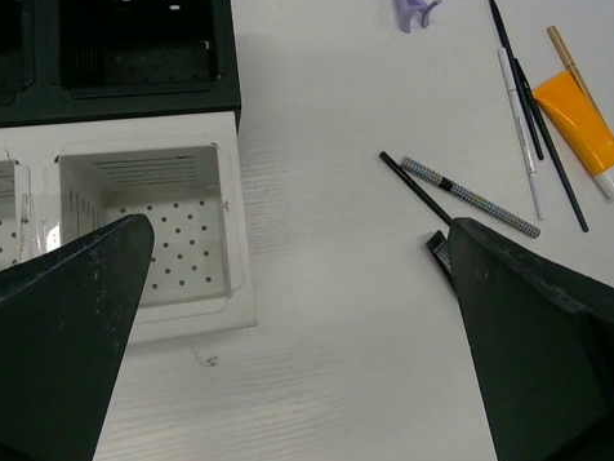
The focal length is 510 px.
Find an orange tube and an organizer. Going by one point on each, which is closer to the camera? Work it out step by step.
Orange tube: at (560, 96), depth ≈ 43.5 cm
Organizer: at (44, 23), depth ≈ 24.3 cm
Depths: 24.3 < 43.5
Answer: organizer
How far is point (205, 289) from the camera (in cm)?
33.2
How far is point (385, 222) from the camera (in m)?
0.390
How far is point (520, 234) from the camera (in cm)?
41.0
